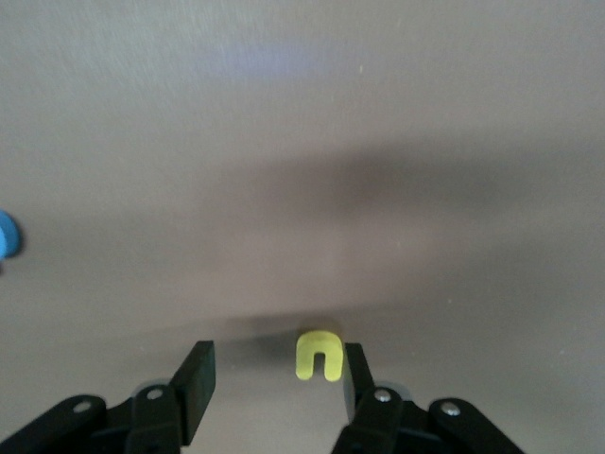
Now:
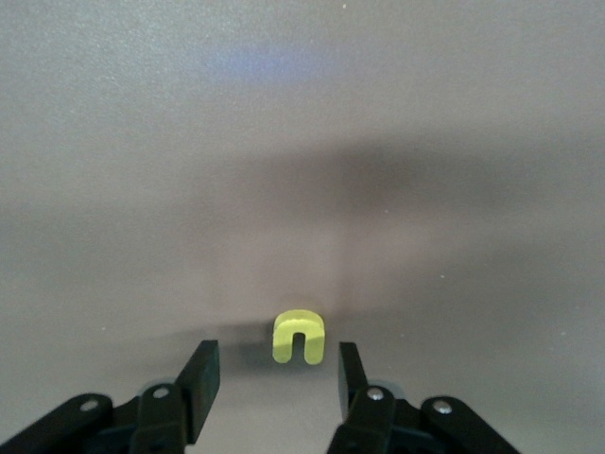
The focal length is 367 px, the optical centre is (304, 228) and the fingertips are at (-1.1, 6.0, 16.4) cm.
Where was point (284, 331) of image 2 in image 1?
[306, 351]
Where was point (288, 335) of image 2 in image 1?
[310, 355]
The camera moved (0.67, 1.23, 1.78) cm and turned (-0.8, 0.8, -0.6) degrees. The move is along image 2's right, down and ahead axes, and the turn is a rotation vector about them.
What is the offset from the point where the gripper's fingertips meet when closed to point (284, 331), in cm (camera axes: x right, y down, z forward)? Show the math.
Match in image 1: (306, 351)
Lens distortion: small
Corrected for the turn = (306, 351) rotated by (0.8, -0.8, 0.6) degrees = (300, 345)
Disparity in x = 300 - 284 = 16 px
Pixels from centre = 300 - 304 = -4 px
Depth = (focal length * move right - pixels from centre * move ahead) / disparity = (367 * 0.67 - (-4) * 1.78) / 16 = (245.89 - (-7.12)) / 16 = 253.01 / 16 = 15.8 cm
Right of the camera = (x - centre x) * depth / focal length = (284 - 304) * 15.8 / 367 = -0.9 cm
Down from the camera = (y - centre y) * depth / focal length = (331 - 228) * 15.8 / 367 = 4.4 cm
Offset = (right, down, depth) - fingertips = (-0.9, 4.4, 15.8) - (-1.1, 6.0, 16.4) = (0.2, -1.6, -0.6) cm
Between the fingers? maybe
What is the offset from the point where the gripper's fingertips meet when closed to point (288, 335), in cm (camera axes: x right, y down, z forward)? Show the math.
Match in image 1: (310, 355)
Lens distortion: small
Corrected for the turn = (310, 355) rotated by (0.8, -0.8, 0.6) degrees = (304, 349)
Disparity in x = 304 - 288 = 16 px
Pixels from centre = 304 - 304 = 0 px
Depth = (focal length * move right - pixels from centre * move ahead) / disparity = (367 * 0.67 - 0 * 1.78) / 16 = (245.89 - 0) / 16 = 245.89 / 16 = 15.4 cm
Right of the camera = (x - centre x) * depth / focal length = (288 - 304) * 15.4 / 367 = -0.7 cm
Down from the camera = (y - centre y) * depth / focal length = (335 - 228) * 15.4 / 367 = 4.5 cm
Offset = (right, down, depth) - fingertips = (-0.7, 4.5, 15.4) - (-1.1, 6.0, 16.4) = (0.4, -1.5, -1.0) cm
Between the fingers? maybe
